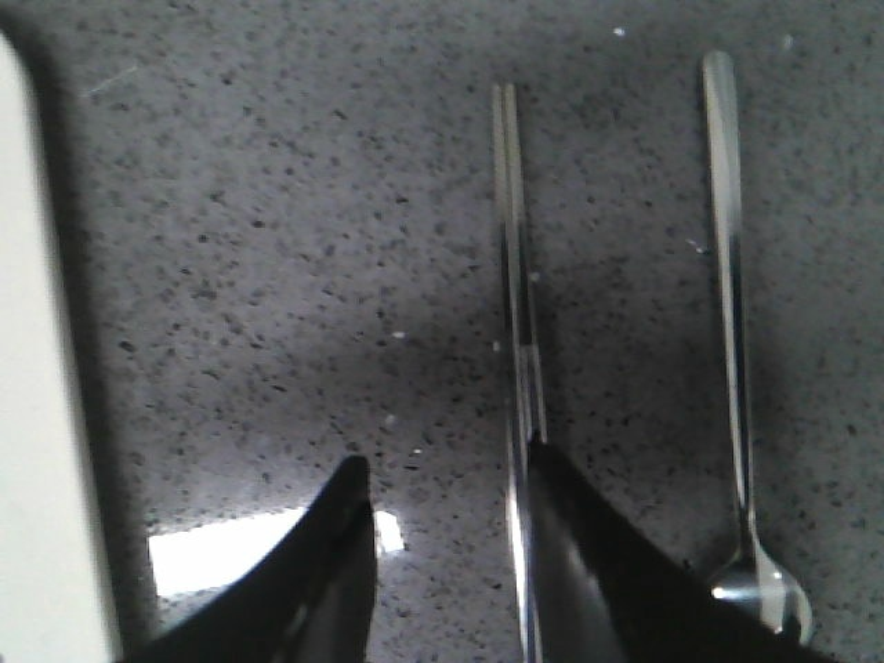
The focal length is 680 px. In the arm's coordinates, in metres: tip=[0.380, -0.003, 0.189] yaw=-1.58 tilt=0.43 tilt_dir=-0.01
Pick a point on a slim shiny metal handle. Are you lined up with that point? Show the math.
Slim shiny metal handle: at (720, 83)
Spot straight below the gripper: (453, 449)
Error right in the picture ≈ 0.078 m
Error up in the picture ≈ 0.102 m
Picture right, in the arm's axes = (cos(yaw), sin(yaw)) = (cos(-1.58), sin(-1.58)) = (-0.009, -1.000)
Picture up, in the arm's axes = (-sin(yaw), cos(yaw)) = (1.000, -0.009)
Move = error right × picture right + error up × picture up = 0.078 × (-0.009, -1.000) + 0.102 × (1.000, -0.009) = (0.101, -0.079) m
New position = tip + move = (0.380, -0.003) + (0.101, -0.079) = (0.481, -0.082) m
Length of the move = √(0.101² + (-0.079)²) = 0.128 m
Lined up (within 0.02 m)? 0.128 ≥ 0.02, so no
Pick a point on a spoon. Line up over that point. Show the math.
Spoon: at (750, 580)
Spot straight below the gripper: (453, 449)
Error right in the picture ≈ 0.080 m
Error up in the picture ≈ -0.038 m
Picture right, in the arm's axes = (cos(yaw), sin(yaw)) = (cos(-1.58), sin(-1.58)) = (-0.009, -1.000)
Picture up, in the arm's axes = (-sin(yaw), cos(yaw)) = (1.000, -0.009)
Move = error right × picture right + error up × picture up = 0.080 × (-0.009, -1.000) + (-0.038) × (1.000, -0.009) = (-0.039, -0.080) m
New position = tip + move = (0.380, -0.003) + (-0.039, -0.080) = (0.341, -0.083) m
Length of the move = √((-0.039)² + (-0.080)²) = 0.089 m
Lined up before moving (within 0.02 m)? 0.089 ≥ 0.02, so no
